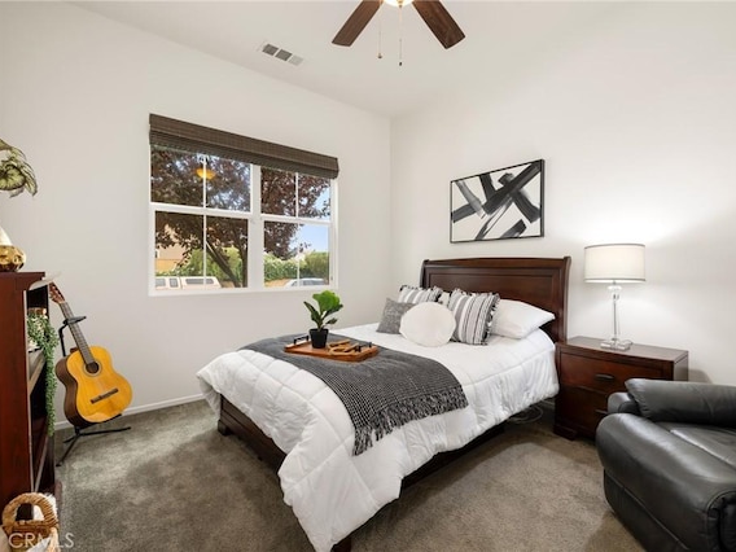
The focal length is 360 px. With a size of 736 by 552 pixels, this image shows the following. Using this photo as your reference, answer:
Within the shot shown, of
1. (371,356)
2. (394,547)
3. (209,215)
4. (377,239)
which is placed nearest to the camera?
(394,547)

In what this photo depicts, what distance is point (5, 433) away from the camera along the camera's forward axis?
1.07m

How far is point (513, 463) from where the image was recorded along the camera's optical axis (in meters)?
2.15

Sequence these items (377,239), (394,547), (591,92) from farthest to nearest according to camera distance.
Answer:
(377,239)
(591,92)
(394,547)

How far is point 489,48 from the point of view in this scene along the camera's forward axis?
3034mm

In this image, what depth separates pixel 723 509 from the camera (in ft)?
3.62

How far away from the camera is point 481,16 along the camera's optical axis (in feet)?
8.64

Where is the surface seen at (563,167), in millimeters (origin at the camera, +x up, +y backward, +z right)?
(895, -2928, 1620)

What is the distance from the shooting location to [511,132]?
3269 mm

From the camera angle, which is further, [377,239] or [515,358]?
[377,239]

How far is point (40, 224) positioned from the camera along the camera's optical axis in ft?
8.37

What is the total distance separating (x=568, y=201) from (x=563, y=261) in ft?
1.67

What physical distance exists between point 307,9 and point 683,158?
2784 mm

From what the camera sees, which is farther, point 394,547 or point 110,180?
point 110,180

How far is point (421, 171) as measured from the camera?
412 centimetres

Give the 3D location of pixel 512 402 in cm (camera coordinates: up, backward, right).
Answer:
(-79, -223, 91)

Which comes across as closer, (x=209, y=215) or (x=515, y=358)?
(x=515, y=358)

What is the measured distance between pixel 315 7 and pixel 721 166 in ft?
9.46

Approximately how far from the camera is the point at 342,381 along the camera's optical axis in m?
1.70

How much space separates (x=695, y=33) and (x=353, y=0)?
2263 millimetres

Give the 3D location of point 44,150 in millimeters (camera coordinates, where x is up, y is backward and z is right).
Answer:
(877, -2566, -2264)

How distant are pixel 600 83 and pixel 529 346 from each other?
2.09 metres

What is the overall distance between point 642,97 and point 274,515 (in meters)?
3.48
